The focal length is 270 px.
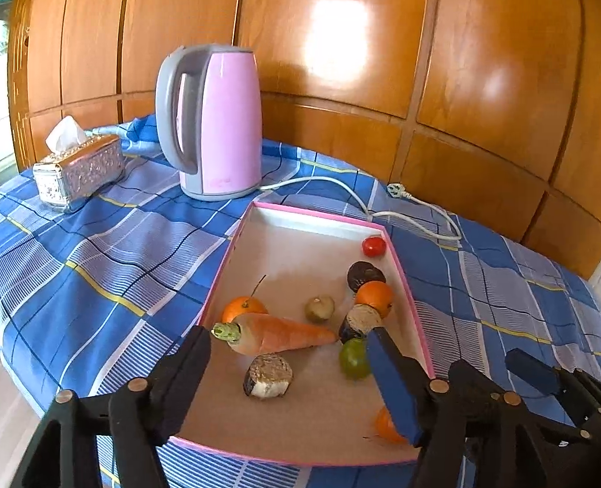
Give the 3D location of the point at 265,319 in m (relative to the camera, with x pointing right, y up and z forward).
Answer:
(-0.023, -0.051, 0.178)

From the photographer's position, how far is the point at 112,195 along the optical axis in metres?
0.399

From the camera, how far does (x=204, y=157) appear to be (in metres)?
0.362

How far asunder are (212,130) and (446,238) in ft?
1.265

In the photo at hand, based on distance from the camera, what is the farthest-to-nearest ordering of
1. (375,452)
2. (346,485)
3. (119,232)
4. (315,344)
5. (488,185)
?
(488,185)
(119,232)
(315,344)
(375,452)
(346,485)

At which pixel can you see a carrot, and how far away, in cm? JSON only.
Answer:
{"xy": [285, 334], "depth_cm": 18.4}

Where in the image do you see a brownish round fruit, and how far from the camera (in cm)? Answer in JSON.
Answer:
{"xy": [320, 307], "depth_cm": 23.6}

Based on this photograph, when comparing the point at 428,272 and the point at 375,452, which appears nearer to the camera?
the point at 375,452

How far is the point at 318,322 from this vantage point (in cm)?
24.3

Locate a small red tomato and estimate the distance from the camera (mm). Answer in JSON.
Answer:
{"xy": [374, 245], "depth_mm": 336}

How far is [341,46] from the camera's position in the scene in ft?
1.393

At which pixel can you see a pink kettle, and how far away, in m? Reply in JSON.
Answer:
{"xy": [214, 121], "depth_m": 0.338}

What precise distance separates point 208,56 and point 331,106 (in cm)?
28.4

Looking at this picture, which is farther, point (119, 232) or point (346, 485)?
point (119, 232)

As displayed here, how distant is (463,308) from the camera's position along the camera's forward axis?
301 millimetres

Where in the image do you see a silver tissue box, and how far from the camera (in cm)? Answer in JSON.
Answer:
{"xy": [79, 168], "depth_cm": 33.7}

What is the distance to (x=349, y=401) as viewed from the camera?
0.601 ft

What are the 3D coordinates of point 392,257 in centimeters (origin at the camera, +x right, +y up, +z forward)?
(11.0, -1.6, 31.5)

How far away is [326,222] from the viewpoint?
36.0 cm

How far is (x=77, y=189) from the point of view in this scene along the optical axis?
0.345m

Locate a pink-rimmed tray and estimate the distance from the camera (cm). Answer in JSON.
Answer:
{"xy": [223, 265], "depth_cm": 24.8}

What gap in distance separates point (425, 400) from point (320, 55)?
565 mm

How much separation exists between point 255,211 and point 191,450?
0.288m
